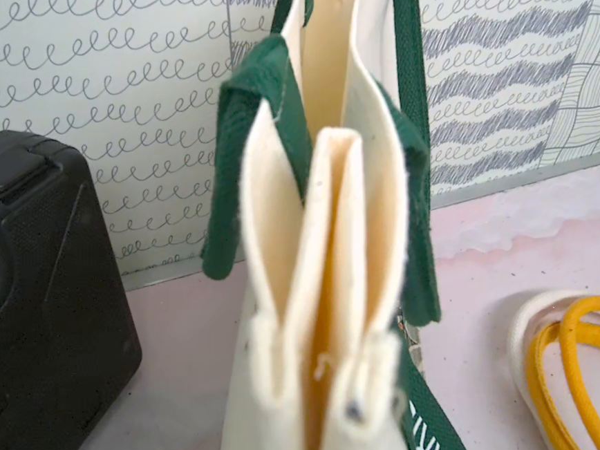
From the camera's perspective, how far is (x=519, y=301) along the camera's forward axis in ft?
1.424

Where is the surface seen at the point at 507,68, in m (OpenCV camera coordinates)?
(0.232, -0.165, 0.504)

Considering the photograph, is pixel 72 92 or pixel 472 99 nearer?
pixel 72 92

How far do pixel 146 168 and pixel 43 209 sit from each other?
18.0cm

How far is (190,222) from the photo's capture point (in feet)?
1.550

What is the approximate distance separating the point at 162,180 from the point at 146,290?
9.8 cm

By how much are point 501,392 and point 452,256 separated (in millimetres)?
142

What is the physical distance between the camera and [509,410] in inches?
14.04

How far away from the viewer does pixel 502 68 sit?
0.501 meters

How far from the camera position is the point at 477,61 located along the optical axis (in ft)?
1.585

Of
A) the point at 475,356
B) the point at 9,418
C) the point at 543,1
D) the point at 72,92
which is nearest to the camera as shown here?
the point at 9,418

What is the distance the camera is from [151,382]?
377 millimetres

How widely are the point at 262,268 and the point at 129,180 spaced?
0.384m

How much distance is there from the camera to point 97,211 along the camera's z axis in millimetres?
283

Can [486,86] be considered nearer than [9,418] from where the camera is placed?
No

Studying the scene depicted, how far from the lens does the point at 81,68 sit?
35.5 cm

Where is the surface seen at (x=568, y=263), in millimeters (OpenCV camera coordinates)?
(272, 35, 470)

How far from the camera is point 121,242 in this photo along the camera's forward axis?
0.457 meters

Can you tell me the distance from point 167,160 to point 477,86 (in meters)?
0.339

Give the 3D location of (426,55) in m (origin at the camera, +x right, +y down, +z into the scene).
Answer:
(0.128, -0.161, 0.456)

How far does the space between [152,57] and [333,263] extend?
1.143 feet

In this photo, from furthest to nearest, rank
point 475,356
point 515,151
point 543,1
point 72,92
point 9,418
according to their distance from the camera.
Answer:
point 515,151, point 543,1, point 475,356, point 72,92, point 9,418

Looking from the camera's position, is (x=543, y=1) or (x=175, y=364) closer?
(x=175, y=364)
